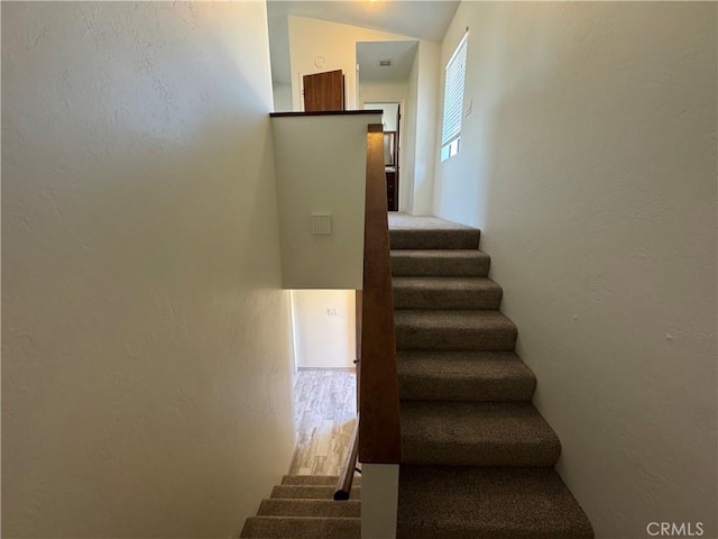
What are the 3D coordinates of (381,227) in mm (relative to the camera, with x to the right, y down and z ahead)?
(92, -168, 1199)

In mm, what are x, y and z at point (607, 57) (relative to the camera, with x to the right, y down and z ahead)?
(939, -799, 1132)

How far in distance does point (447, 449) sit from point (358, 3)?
4.51 m

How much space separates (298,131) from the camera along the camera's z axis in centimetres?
240

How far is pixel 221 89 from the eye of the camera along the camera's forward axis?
1430mm

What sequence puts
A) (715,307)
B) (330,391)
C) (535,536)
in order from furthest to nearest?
(330,391) > (535,536) > (715,307)

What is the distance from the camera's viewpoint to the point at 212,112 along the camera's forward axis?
52.3 inches

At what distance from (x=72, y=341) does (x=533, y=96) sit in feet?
7.28

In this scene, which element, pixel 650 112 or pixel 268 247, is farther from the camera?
pixel 268 247

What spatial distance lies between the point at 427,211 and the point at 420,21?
2348 mm

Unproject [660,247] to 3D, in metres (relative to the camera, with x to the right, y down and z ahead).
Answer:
(0.92, -0.07, 0.92)

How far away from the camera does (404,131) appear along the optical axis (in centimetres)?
559

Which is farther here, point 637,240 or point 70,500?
point 637,240

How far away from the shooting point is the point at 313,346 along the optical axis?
5.30 metres

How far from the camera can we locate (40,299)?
0.59 m

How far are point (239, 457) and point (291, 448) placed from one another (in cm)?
162

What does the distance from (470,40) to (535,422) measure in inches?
126

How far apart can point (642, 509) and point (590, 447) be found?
0.24m

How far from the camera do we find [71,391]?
25.7 inches

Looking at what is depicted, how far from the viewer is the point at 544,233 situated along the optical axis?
5.13 feet

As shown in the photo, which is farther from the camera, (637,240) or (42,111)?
(637,240)

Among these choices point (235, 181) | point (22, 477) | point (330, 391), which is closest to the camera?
point (22, 477)

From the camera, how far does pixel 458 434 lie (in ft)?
4.90
